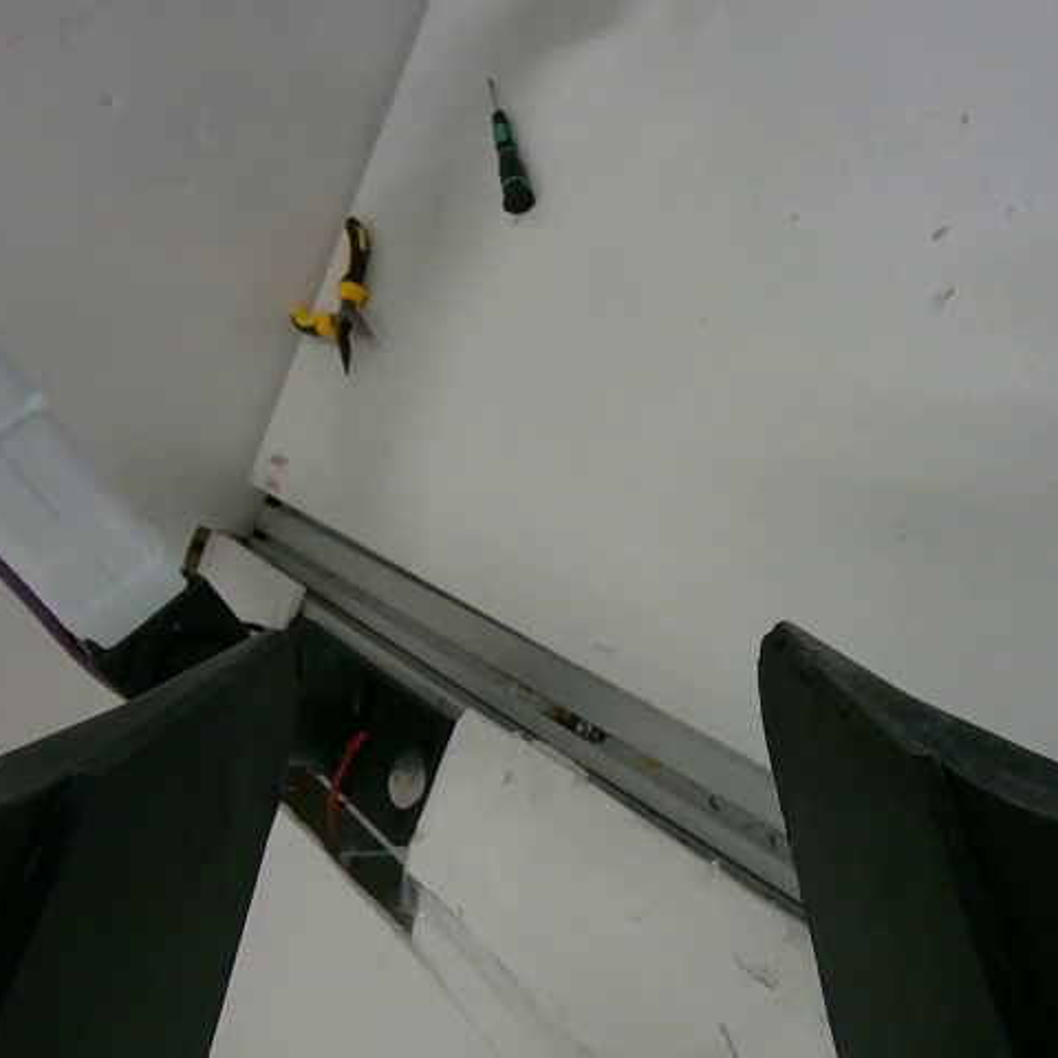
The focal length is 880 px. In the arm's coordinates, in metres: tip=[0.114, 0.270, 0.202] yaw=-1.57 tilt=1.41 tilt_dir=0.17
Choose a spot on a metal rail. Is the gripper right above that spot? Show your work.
Metal rail: pixel (554, 697)
Going straight down, the gripper lands at: (974, 780)
Gap right in the image ≈ -0.185 m
Gap up in the image ≈ 0.065 m
Image right, in the arm's axes = (cos(yaw), sin(yaw)) = (cos(-1.57), sin(-1.57)) = (0.001, -1.000)
Image up, in the arm's axes = (-sin(yaw), cos(yaw)) = (1.000, 0.001)
Move = gap right * image right + gap up * image up = -0.185 * (0.001, -1.000) + 0.065 * (1.000, 0.001) = (0.065, 0.185) m
Target = tip + move = (0.114, 0.270) + (0.065, 0.185) = (0.179, 0.455) m
Distance to move = sqrt(0.065^2 + 0.185^2) = 0.196 m
Lined up (within 0.02 m)? 0.196 >= 0.02, so no
